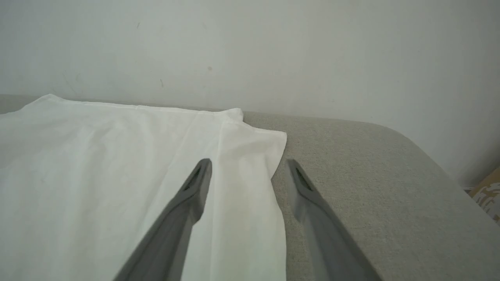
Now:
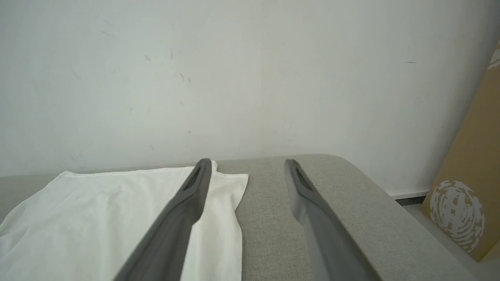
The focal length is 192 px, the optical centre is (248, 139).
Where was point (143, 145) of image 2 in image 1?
[150, 79]
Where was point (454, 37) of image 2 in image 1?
out of view
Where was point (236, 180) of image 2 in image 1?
[270, 138]
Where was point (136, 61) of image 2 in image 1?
out of view
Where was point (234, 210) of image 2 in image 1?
[270, 178]
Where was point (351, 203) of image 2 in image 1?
[430, 196]
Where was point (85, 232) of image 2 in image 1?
[51, 176]
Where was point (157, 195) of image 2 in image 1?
[160, 140]
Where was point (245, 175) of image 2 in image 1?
[282, 134]
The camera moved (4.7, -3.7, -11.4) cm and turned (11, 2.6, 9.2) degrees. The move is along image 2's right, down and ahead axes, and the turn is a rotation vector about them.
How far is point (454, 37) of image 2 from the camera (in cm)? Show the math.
Same point in image 1: out of view, so can't triangulate
Depth ≈ 51.4 cm
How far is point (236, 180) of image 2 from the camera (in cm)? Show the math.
Same point in image 1: (270, 138)
Lens distortion: small
With the camera's turn undone = (270, 138) rotated by (-11, -2.6, -9.2) degrees = (264, 172)
Parallax in x = 264 - 236 = 28 px
Pixels from centre = 264 - 248 = 16 px
Depth = (focal length × move right - pixels from centre × move ahead) / parallax = (192 × 4.7 - 16 × (-11.4)) / 28 = (902.4 - (-182.4)) / 28 = 1084.8 / 28 = 38.7 cm
